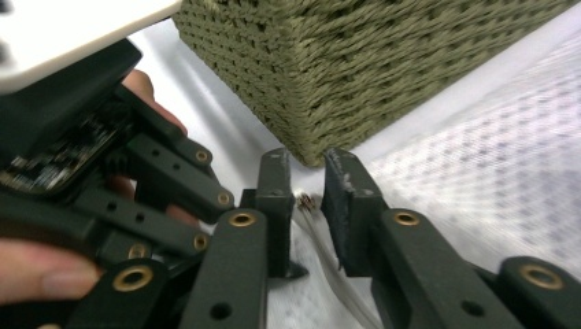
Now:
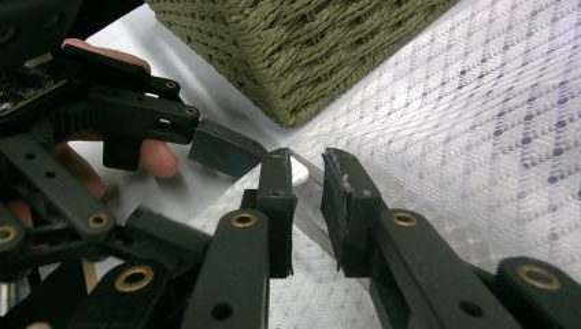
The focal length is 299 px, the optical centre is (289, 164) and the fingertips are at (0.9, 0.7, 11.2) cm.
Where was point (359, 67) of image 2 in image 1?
[380, 122]
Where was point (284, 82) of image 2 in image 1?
[317, 129]
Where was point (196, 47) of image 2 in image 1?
[223, 75]
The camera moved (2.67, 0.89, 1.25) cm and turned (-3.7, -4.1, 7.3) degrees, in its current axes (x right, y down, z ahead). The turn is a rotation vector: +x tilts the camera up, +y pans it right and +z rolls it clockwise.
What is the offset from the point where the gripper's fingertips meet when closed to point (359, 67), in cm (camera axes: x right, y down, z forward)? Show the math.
Same point in image 1: (380, 122)
Lens distortion: small
Corrected for the turn = (380, 122) rotated by (3.7, 4.1, -7.3) degrees = (398, 88)
Parallax in x = 398 − 359 = 39 px
Pixels from centre = 398 − 289 = 109 px
Depth = (focal length × move right − pixels from centre × move ahead) / parallax = (299 × 2.67 − 109 × 1.25) / 39 = (798.33 − 136.25) / 39 = 662.08 / 39 = 17.0 cm
Right of the camera = (x − centre x) × depth / focal length = (359 − 289) × 17.0 / 299 = 4.0 cm
Down from the camera = (y − centre y) × depth / focal length = (67 − 164) × 17.0 / 299 = -5.5 cm
From the fingertips = (right, down, depth) − fingertips = (4.0, -5.5, 17.0) − (0.9, 0.7, 11.2) = (3.1, -6.2, 5.8) cm
Would closing now pinch that exact spot? no
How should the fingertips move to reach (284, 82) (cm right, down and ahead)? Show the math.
Same point in image 1: (317, 129)
Lens distortion: small
Corrected for the turn = (317, 129) rotated by (3.7, 4.1, -7.3) degrees = (333, 104)
Parallax in x = 333 − 284 = 49 px
Pixels from centre = 333 − 289 = 44 px
Depth = (focal length × move right − pixels from centre × move ahead) / parallax = (299 × 2.67 − 44 × 1.25) / 49 = (798.33 − 55) / 49 = 743.33 / 49 = 15.2 cm
Right of the camera = (x − centre x) × depth / focal length = (284 − 289) × 15.2 / 299 = -0.3 cm
Down from the camera = (y − centre y) × depth / focal length = (82 − 164) × 15.2 / 299 = -4.2 cm
From the fingertips = (right, down, depth) − fingertips = (-0.3, -4.2, 15.2) − (0.9, 0.7, 11.2) = (-1.2, -4.9, 4.0) cm
Would closing now pinch that exact spot? no
